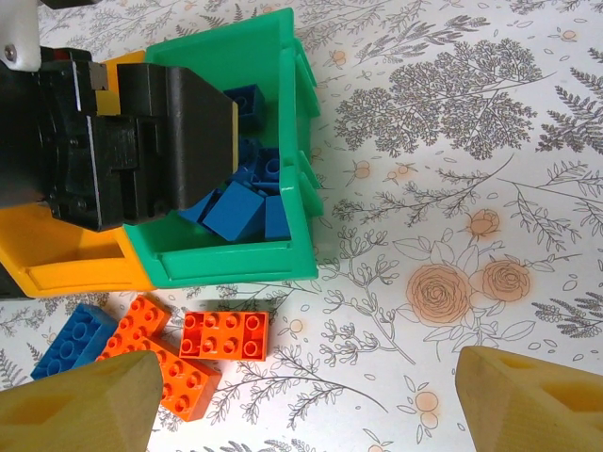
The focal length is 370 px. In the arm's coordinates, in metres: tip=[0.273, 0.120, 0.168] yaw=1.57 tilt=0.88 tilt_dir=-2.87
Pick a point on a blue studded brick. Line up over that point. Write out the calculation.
Blue studded brick: pixel (75, 339)
Where the gripper would land: (383, 373)
Gap right in the image ≈ -0.227 m
Gap up in the image ≈ 0.028 m
Image right, in the arm's axes = (cos(yaw), sin(yaw)) = (cos(1.57), sin(1.57)) = (0.001, 1.000)
Image up, in the arm's axes = (-sin(yaw), cos(yaw)) = (-1.000, 0.001)
Move = gap right * image right + gap up * image up = -0.227 * (0.001, 1.000) + 0.028 * (-1.000, 0.001) = (-0.028, -0.227) m
Goal = tip + move = (0.273, 0.120) + (-0.028, -0.227) = (0.245, -0.107) m
Length of the move = sqrt((-0.028)^2 + (-0.227)^2) = 0.229 m
Lined up before the move (within 0.02 m)? 0.229 >= 0.02, so no
